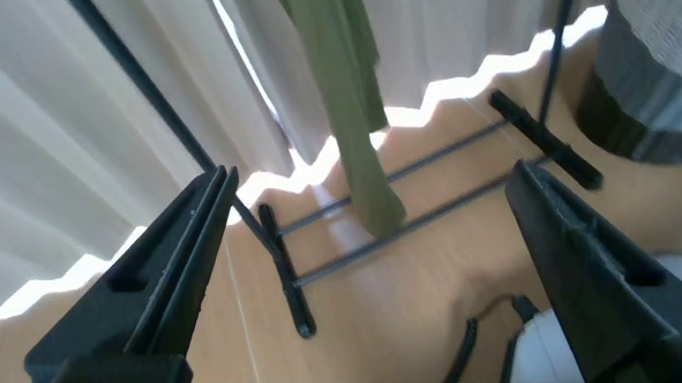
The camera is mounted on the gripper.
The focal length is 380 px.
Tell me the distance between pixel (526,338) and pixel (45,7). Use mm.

846 mm

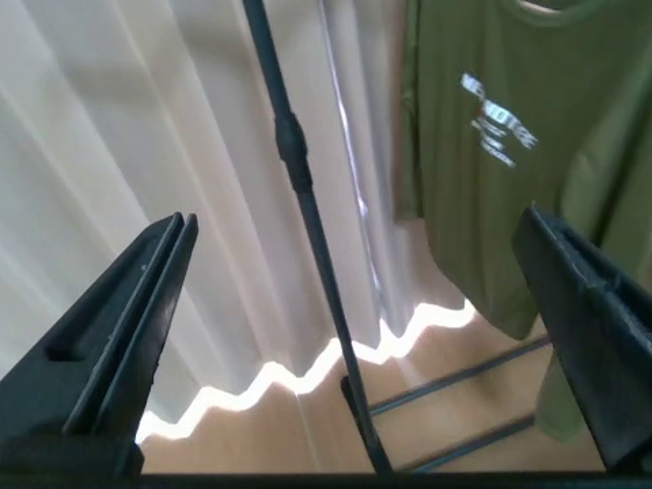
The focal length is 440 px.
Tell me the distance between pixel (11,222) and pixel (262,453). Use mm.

709 mm

